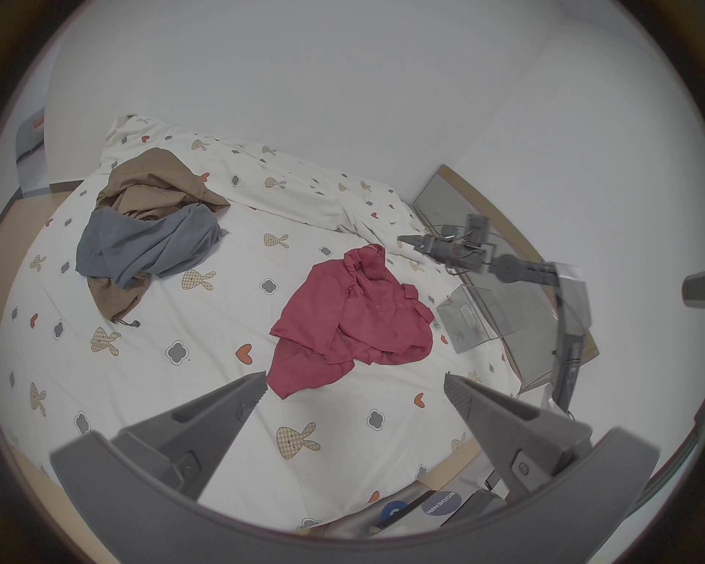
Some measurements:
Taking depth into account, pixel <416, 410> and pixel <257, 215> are 77.5 centimeters apart.
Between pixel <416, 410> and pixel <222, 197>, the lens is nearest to pixel <416, 410>.
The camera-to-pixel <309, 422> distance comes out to 31.5 centimeters.
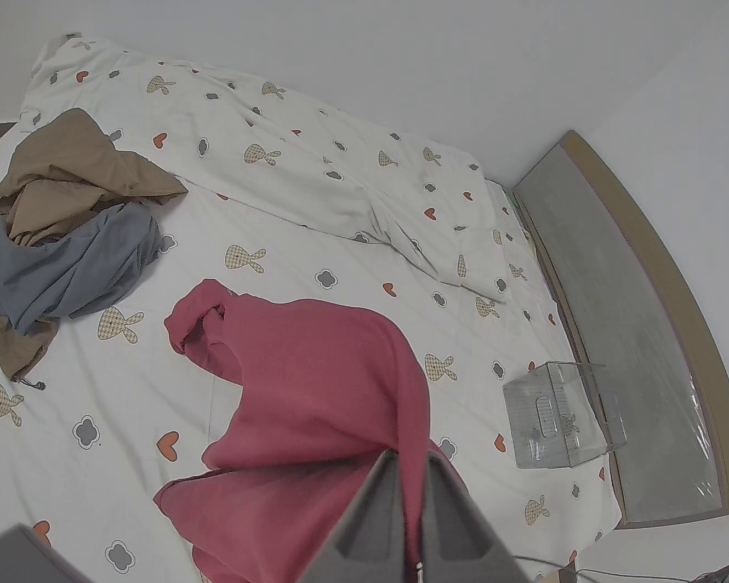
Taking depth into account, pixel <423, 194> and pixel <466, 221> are 15.6 centimeters apart.
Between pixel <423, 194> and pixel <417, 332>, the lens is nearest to pixel <417, 332>.
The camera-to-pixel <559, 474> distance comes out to 52.8 centimeters.
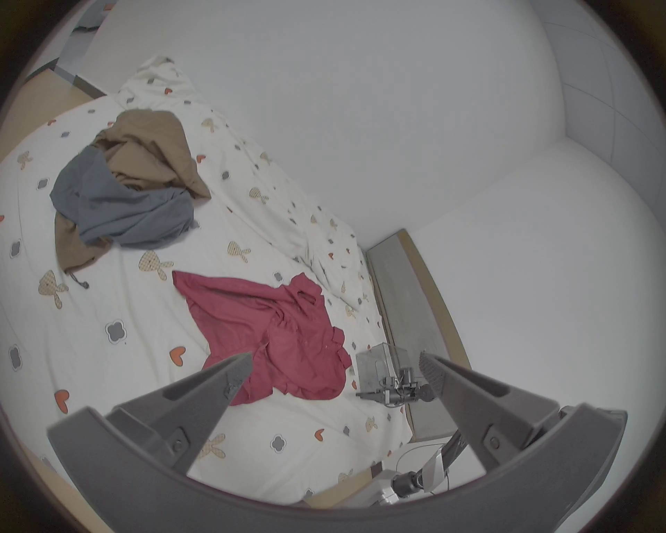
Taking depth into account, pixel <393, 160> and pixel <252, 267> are 105.8 centimeters apart.
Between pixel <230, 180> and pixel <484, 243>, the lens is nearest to pixel <230, 180>.
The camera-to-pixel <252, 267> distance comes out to 57.3 centimeters.
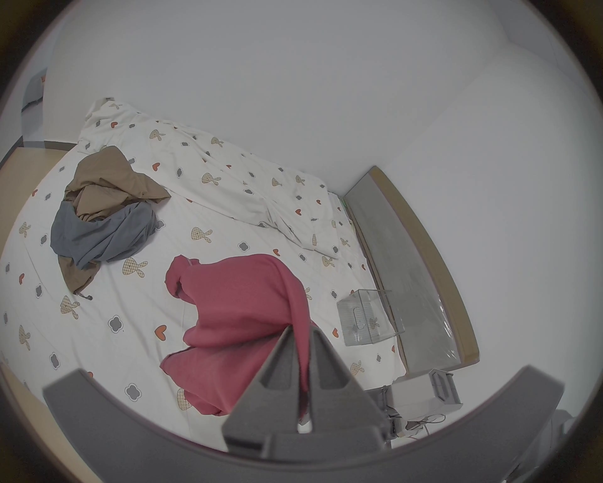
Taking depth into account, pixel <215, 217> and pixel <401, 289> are 106.3 centimeters apart.
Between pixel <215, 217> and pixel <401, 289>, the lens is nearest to pixel <215, 217>.
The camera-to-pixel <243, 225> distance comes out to 69.3 centimeters.
